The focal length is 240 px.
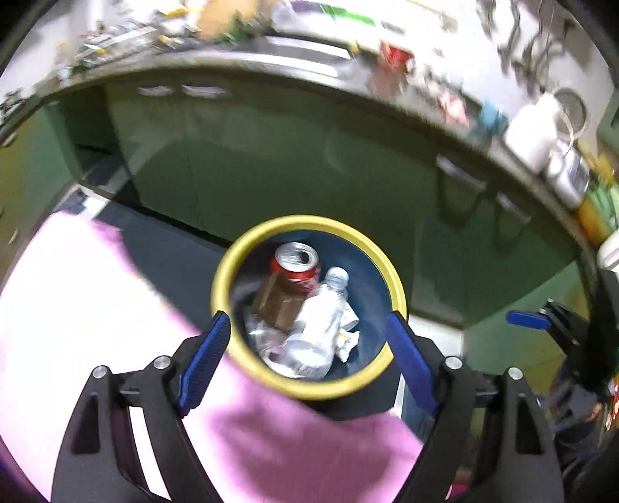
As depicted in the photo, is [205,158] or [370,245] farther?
[205,158]

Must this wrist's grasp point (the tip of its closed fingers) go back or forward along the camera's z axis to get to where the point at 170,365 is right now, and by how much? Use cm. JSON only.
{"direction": "back", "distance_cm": 6.3}

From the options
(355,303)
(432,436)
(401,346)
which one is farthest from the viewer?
(355,303)

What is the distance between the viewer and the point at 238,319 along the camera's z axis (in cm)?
27.6

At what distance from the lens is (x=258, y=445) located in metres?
0.142

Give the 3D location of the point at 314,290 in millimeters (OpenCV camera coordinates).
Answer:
(11, 51, 331)

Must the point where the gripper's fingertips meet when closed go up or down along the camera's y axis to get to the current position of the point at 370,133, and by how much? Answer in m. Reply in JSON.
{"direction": "up", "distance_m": 0.283}

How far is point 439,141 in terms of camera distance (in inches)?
15.36

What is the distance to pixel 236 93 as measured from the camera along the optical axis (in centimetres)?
43.2

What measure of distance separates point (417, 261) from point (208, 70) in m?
0.795

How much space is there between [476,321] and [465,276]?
16.47 inches

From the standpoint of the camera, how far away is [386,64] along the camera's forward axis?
0.587 meters

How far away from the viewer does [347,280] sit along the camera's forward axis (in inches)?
14.95

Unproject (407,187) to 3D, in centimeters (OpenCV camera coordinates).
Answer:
(23.4, -15.6, 50.8)

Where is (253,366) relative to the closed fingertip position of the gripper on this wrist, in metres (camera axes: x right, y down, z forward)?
(-0.054, 0.078, 0.084)

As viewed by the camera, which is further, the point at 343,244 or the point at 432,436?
the point at 343,244

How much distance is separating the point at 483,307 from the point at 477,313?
5.5 centimetres

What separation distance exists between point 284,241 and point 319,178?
0.975ft

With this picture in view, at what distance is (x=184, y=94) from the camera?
449 mm

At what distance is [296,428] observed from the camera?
156 mm

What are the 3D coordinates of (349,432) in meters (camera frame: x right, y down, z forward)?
(0.036, 0.155, 0.162)

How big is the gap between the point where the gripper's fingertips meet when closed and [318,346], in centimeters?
13.5

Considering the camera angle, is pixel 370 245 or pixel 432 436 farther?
pixel 370 245

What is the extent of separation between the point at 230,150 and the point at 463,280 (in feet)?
2.779

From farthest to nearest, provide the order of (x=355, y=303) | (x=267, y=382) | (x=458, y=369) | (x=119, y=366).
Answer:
(x=355, y=303), (x=267, y=382), (x=119, y=366), (x=458, y=369)

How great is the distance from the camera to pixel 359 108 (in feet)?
1.299

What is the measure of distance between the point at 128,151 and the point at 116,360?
90.2 cm
